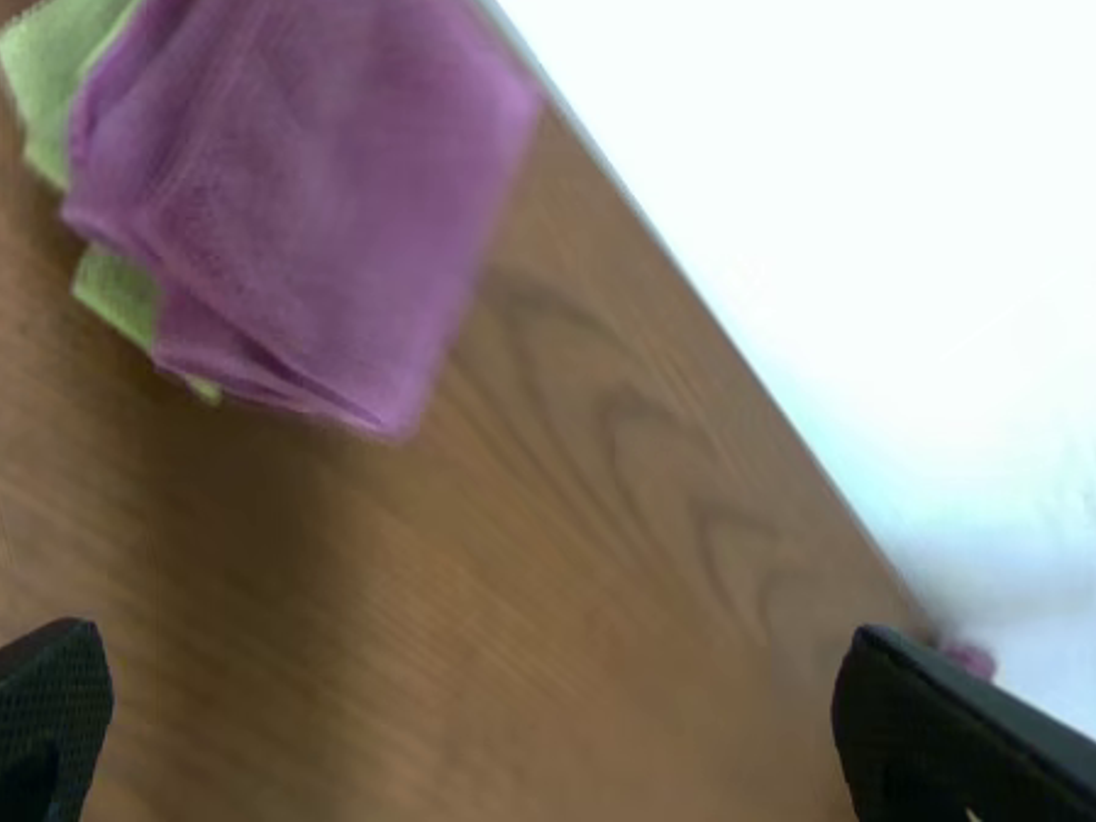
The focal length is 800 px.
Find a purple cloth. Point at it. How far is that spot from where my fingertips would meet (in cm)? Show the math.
Where the fingertips would meet: pixel (458, 664), depth ~ 9.5 cm
Purple cloth: pixel (303, 123), depth ~ 22.5 cm
Forward = object depth - fingertip depth = 22.5 - 9.5 = 13.0 cm
Right of the fingertips ~ -4.5 cm
Down from the fingertips ~ -10.8 cm
Distance = sqrt(forward**2 + right**2 + down**2) = sqrt(13.0**2 + (-4.5)**2 + (-10.8)**2) = 17.5 cm
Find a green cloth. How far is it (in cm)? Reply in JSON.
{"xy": [50, 45], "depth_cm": 22.5}
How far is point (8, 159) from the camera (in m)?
0.24
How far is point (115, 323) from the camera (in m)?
0.26
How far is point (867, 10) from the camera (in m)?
0.32
